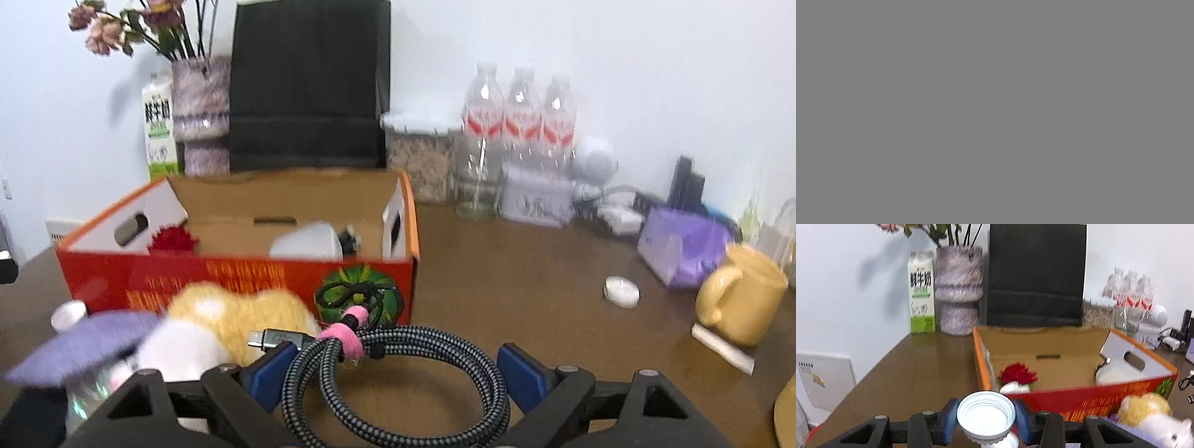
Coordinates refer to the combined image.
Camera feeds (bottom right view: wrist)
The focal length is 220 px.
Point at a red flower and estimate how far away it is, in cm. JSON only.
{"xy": [1018, 375], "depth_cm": 34.3}
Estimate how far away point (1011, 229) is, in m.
0.492
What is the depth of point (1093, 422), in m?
0.088
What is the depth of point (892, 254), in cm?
62.5
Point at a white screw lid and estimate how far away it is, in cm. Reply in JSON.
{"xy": [986, 411], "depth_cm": 13.2}
